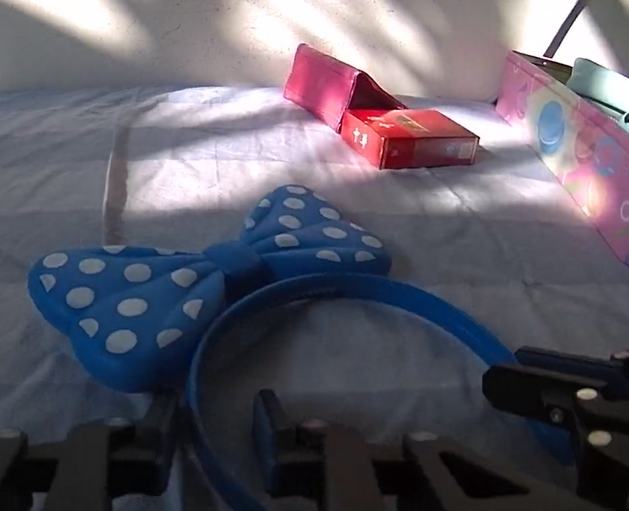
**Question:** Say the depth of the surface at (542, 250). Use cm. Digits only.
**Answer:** 27.7

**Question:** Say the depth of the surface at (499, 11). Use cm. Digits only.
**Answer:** 45.9

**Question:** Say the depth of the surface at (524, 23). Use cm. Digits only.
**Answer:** 47.1

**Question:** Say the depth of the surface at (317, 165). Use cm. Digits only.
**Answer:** 32.3

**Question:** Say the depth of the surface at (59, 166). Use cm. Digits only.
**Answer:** 29.0

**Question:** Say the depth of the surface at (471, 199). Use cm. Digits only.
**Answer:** 31.2

